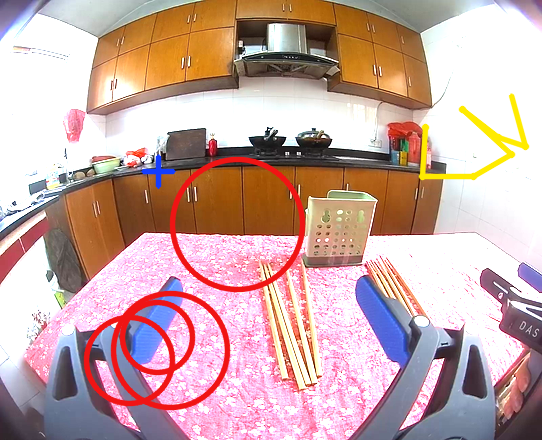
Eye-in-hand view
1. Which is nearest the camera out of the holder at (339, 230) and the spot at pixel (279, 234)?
the holder at (339, 230)
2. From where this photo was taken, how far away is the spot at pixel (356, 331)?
24.1 centimeters
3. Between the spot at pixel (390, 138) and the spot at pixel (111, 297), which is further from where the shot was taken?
the spot at pixel (390, 138)
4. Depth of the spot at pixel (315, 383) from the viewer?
16.9 centimeters
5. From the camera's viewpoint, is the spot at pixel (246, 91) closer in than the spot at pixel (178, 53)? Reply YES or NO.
NO
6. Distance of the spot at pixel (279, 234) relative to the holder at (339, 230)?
124.2 centimeters
